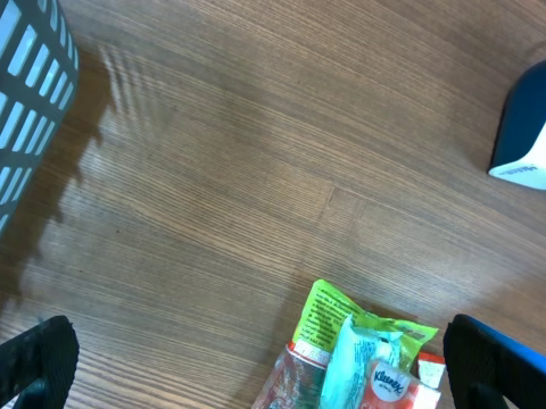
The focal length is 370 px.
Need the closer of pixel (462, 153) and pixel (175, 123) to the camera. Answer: pixel (175, 123)
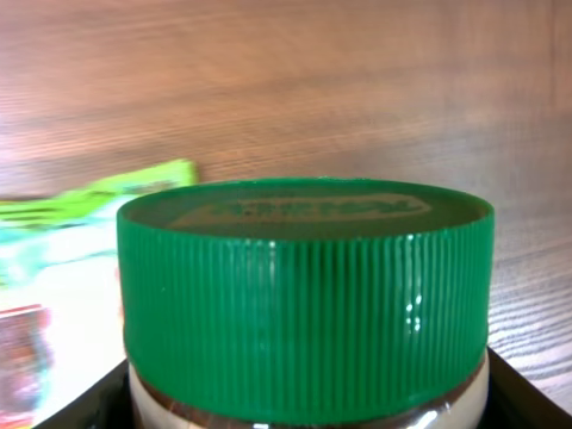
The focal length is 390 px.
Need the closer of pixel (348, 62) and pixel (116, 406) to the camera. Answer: pixel (116, 406)
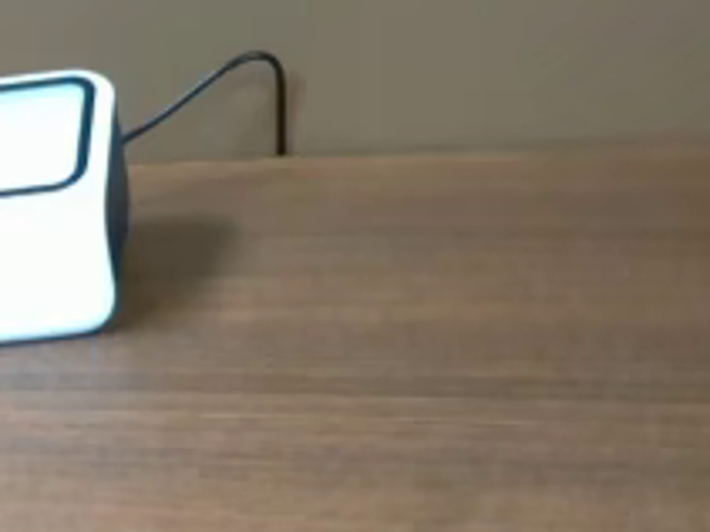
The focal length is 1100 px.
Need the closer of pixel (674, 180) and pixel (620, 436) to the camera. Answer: pixel (620, 436)
